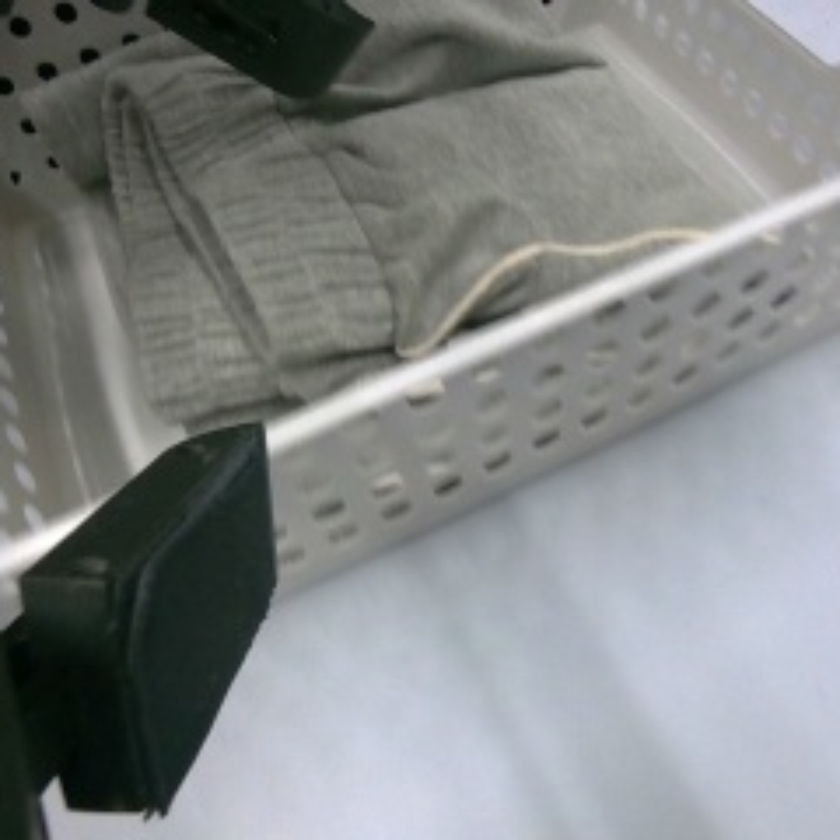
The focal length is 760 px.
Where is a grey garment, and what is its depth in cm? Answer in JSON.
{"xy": [323, 211], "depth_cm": 23.4}
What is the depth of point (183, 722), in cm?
7.0
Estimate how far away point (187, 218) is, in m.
0.247
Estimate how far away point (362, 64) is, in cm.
27.7
